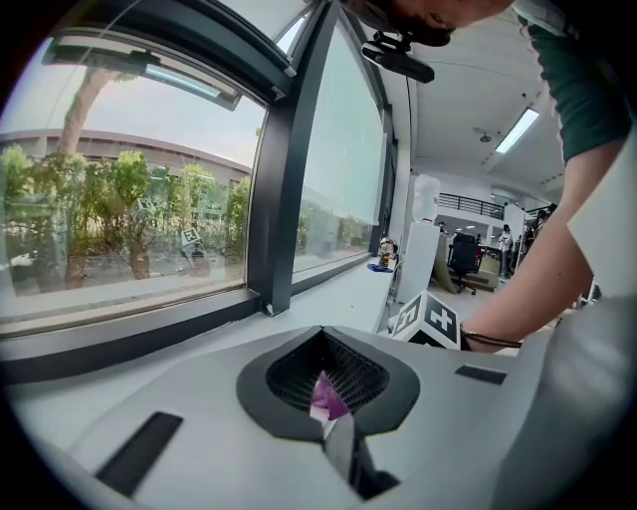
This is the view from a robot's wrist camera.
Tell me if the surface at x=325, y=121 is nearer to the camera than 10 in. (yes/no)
no
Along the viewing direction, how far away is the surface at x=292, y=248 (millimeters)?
roughly 403 mm
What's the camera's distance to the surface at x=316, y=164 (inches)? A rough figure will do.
roughly 25 in
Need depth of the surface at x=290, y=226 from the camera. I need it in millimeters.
roughly 379 mm
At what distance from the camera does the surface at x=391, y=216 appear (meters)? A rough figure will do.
roughly 2.49 m
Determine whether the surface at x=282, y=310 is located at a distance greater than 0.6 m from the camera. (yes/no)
no
